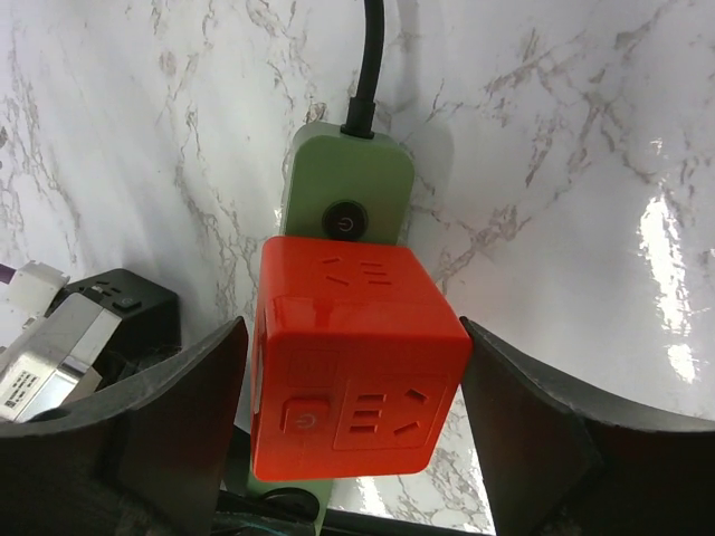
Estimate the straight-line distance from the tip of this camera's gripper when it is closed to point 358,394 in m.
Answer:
0.033

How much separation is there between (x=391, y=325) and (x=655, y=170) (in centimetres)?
10.8

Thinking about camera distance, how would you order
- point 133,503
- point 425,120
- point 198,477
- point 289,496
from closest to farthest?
point 133,503, point 198,477, point 425,120, point 289,496

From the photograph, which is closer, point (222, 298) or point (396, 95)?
point (396, 95)

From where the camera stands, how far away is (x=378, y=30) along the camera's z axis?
0.523 ft

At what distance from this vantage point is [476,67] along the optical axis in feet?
0.536

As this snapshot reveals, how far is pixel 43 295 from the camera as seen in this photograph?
19.9 cm

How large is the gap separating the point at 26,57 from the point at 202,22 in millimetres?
159

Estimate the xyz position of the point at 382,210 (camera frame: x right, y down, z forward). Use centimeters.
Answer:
(1.0, -2.1, 15.8)

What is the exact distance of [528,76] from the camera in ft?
0.513

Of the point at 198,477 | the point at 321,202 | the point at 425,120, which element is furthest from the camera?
the point at 425,120

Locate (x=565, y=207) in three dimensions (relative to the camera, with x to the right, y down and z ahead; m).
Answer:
(0.079, -0.023, 0.163)

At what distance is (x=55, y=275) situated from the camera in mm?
211

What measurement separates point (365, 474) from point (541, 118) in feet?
0.448

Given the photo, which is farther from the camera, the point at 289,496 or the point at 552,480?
the point at 289,496

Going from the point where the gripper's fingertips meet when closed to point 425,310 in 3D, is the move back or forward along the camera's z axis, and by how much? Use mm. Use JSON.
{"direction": "back", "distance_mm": 22}

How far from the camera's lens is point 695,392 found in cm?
16.2

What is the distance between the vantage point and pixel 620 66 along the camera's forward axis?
143mm

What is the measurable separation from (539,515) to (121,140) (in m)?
0.285

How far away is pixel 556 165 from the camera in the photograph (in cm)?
16.1

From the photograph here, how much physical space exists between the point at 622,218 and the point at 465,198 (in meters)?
0.057

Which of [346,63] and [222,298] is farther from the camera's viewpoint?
[222,298]

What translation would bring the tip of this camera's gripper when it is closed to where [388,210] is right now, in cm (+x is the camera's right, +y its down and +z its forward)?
(1.4, -4.2, 0.9)

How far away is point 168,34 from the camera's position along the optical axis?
0.225 m

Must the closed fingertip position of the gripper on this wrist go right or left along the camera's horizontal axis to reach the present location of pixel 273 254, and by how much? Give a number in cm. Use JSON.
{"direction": "left", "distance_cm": 2.5}

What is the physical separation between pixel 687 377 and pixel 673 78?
0.350 ft

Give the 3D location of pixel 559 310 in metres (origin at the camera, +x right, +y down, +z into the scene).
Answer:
(0.082, 0.017, 0.176)
